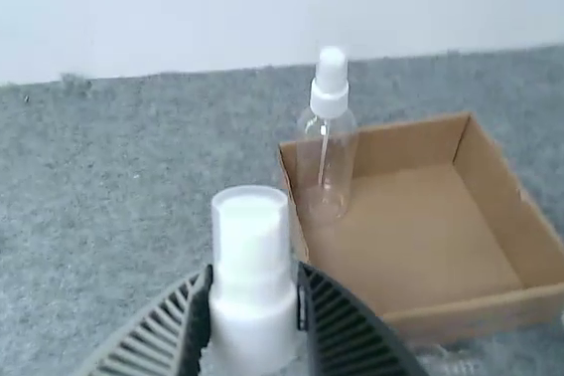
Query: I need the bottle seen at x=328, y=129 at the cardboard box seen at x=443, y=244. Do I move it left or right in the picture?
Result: right
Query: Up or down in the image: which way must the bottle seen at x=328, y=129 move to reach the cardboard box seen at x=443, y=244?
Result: down
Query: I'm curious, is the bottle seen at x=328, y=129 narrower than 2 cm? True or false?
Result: false
